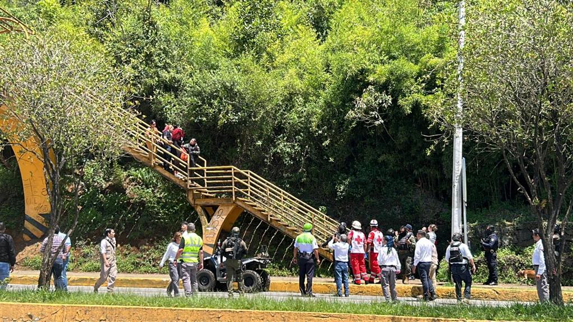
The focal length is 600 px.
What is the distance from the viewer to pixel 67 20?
26234 mm

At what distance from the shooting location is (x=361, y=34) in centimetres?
2184

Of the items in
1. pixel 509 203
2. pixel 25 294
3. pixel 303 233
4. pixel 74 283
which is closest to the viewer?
pixel 25 294

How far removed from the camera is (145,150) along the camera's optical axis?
1878 centimetres

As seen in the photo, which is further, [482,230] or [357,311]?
[482,230]

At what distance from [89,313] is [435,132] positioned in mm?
14216

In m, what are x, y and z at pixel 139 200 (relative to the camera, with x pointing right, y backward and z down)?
(-5.37, -21.77, 1.46)

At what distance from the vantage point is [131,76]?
54.2ft

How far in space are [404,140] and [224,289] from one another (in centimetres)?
893

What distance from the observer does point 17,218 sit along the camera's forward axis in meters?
23.1

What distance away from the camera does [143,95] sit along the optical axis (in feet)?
78.6

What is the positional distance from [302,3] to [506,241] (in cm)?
1737

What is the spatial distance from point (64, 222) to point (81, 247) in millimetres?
1961

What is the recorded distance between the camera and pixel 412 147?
2092 centimetres

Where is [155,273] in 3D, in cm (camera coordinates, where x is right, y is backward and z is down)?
(-425, -1936, 366)

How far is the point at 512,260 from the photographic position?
1678 centimetres

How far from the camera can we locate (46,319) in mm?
9906

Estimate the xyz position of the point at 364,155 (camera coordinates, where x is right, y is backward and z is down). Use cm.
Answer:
(284, -2186, -22)

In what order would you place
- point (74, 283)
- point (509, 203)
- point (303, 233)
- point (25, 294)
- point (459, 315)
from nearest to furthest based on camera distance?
point (459, 315)
point (25, 294)
point (303, 233)
point (74, 283)
point (509, 203)

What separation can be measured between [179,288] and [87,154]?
4719 millimetres

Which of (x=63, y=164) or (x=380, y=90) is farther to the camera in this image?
(x=380, y=90)

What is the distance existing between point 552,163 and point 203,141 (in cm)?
1219
